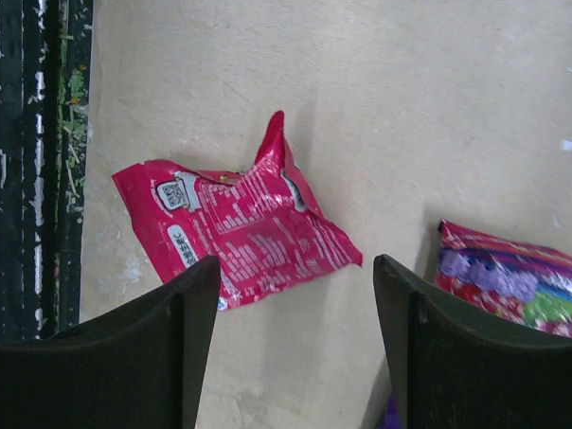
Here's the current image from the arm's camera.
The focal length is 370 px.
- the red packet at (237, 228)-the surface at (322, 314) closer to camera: The red packet at (237, 228)
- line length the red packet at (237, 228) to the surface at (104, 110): 9 centimeters
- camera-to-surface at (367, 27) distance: 17 centimeters
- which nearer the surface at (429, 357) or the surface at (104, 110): The surface at (429, 357)
